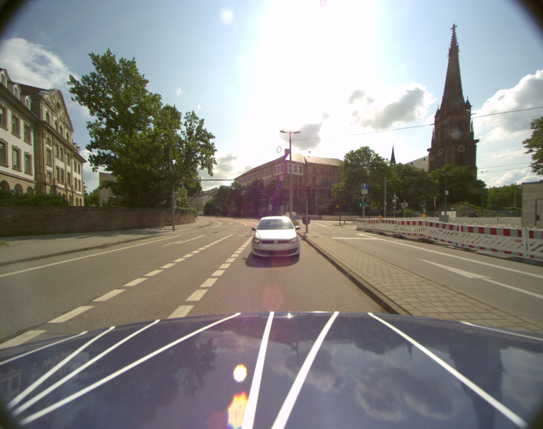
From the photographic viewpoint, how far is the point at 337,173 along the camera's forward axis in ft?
244

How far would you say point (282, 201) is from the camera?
5674 centimetres

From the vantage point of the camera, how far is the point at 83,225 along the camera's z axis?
16350mm

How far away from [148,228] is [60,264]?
632 inches

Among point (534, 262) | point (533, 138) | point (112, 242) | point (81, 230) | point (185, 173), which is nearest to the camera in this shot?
point (534, 262)

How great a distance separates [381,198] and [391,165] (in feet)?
47.6

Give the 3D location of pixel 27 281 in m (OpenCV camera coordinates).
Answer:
(-6.70, 1.78, 5.22)

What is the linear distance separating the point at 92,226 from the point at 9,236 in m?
4.38

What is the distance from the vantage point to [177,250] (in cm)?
920

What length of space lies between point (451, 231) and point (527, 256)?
2.85 m

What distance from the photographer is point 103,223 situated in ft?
58.0

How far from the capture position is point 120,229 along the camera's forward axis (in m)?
19.0

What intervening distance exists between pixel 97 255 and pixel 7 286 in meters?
3.81

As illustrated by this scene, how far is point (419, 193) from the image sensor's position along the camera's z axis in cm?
5085

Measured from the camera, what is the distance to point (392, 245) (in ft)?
31.5

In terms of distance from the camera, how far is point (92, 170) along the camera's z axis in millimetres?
23930

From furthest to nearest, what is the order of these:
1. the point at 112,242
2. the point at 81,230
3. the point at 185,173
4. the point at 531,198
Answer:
1. the point at 185,173
2. the point at 81,230
3. the point at 112,242
4. the point at 531,198

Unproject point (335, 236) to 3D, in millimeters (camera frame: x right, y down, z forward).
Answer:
(4385, 1394, 13287)

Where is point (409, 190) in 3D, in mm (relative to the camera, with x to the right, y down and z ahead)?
(37807, -7164, 52555)

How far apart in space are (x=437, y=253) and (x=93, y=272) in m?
12.4

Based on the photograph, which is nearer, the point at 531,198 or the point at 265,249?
the point at 265,249

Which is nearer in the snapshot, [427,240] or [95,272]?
[95,272]

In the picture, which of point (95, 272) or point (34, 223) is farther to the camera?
point (34, 223)
